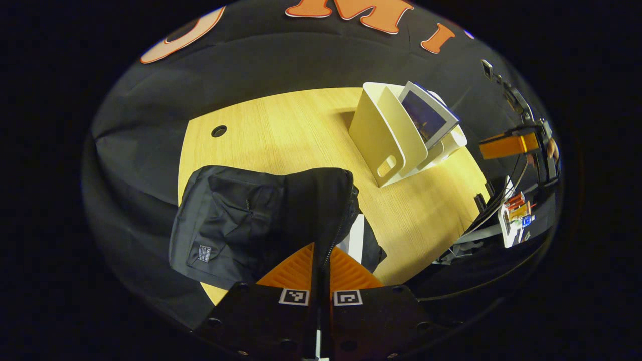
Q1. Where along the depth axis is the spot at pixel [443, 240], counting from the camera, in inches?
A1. 14.2

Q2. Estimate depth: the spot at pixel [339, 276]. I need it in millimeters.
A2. 88

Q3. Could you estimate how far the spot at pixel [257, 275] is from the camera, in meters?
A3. 0.247

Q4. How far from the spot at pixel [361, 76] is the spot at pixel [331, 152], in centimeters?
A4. 48.2

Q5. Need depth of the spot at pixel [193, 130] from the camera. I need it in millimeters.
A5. 455

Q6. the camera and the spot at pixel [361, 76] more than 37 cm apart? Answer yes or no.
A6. yes

